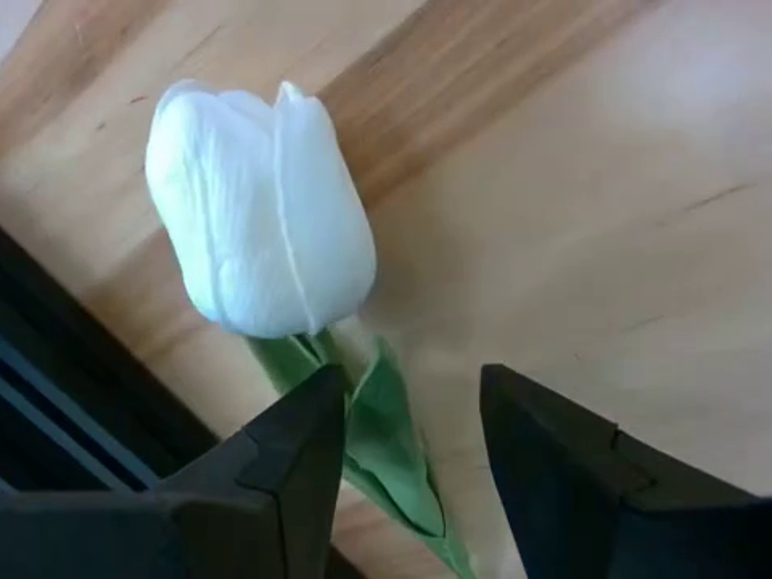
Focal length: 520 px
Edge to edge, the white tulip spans 3 cm.
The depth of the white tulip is 8 cm.
